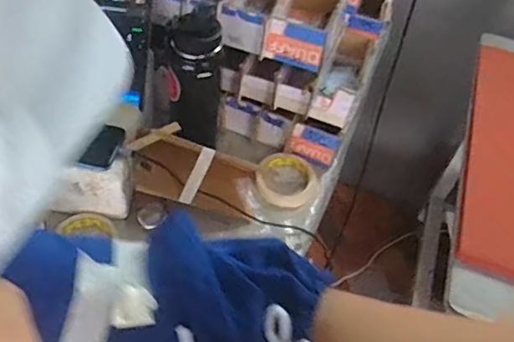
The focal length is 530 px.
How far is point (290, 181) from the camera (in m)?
0.849
